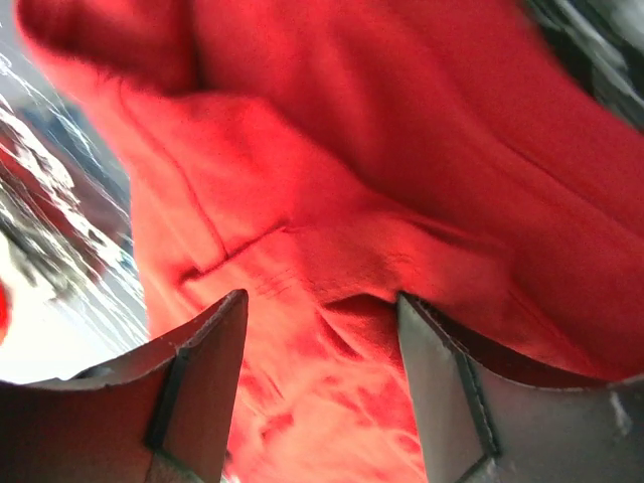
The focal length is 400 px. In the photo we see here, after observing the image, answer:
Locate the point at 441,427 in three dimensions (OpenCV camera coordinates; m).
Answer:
(0.028, 0.044, 0.094)

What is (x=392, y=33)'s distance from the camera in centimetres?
9.8

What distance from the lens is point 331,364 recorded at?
17.0cm

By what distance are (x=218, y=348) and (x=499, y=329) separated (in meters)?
0.086

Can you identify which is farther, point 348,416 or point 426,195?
point 348,416

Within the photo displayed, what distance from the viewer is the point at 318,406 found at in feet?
0.635

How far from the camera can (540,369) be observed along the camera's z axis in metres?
0.073

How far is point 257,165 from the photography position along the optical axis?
0.471 feet

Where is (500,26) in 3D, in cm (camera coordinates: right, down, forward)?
(3.9, -4.9, 8.8)

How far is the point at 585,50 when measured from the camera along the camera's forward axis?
0.273ft

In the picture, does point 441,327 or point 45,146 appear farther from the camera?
point 45,146

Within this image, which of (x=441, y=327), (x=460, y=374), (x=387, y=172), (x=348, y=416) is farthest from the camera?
(x=348, y=416)

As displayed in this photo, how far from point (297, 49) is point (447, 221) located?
2.69 inches

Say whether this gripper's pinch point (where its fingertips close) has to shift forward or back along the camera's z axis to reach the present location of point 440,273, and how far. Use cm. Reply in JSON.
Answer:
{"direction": "back", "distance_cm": 2.2}

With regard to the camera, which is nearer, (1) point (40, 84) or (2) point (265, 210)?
(2) point (265, 210)

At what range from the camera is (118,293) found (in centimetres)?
34.4

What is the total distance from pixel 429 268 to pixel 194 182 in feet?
0.325

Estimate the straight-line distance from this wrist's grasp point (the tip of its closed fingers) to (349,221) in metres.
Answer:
0.032

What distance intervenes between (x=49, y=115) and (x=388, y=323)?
0.216 m

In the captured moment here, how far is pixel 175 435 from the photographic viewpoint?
7.6cm

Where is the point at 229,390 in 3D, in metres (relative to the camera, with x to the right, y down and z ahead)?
(-0.029, 0.044, 0.118)

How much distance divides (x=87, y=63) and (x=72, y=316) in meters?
0.454

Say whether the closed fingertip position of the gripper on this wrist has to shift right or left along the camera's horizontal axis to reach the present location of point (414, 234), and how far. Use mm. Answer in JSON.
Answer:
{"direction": "right", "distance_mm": 30}

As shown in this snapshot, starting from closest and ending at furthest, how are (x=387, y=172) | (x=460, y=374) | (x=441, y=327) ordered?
(x=460, y=374) < (x=441, y=327) < (x=387, y=172)

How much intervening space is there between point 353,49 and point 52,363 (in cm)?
81.4

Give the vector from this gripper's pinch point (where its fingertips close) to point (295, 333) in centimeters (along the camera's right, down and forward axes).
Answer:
(-1.1, 1.8, 2.0)

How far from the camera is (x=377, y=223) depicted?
0.432 feet
